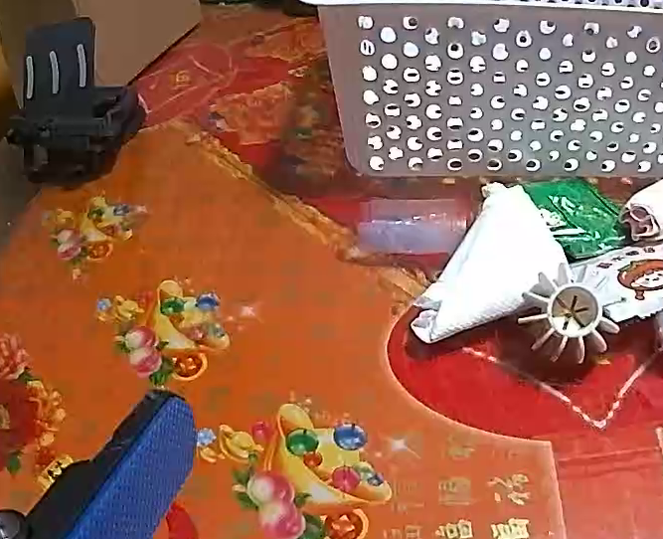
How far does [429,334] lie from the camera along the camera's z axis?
0.265 m

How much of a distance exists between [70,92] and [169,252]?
0.512ft

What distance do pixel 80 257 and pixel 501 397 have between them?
0.258 m

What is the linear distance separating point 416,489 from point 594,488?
7.0 cm

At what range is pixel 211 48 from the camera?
577 millimetres

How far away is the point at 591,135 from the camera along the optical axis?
0.313 metres

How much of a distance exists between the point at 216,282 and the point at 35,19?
307 mm

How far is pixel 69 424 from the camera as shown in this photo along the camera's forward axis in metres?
0.268

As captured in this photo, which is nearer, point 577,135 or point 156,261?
point 577,135

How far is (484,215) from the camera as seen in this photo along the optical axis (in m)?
0.293

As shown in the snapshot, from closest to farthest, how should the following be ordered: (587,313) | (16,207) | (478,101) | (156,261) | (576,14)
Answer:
(587,313)
(576,14)
(478,101)
(156,261)
(16,207)

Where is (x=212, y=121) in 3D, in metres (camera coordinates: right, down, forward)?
(-0.095, -0.111, 0.459)

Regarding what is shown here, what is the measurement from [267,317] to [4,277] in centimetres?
18.3

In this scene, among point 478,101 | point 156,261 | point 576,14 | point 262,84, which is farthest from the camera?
point 262,84

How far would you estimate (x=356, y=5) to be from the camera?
0.283 metres

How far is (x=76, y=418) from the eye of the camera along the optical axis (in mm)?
269

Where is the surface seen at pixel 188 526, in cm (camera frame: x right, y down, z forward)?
(-6.1, 10.2, 22.6)

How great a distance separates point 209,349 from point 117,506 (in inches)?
8.17

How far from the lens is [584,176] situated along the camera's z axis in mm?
335

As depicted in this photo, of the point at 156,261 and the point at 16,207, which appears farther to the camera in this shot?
the point at 16,207

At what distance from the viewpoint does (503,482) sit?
0.731ft

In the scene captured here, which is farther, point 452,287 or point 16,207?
point 16,207

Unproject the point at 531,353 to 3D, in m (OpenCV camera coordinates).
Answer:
(0.090, 0.039, 0.267)
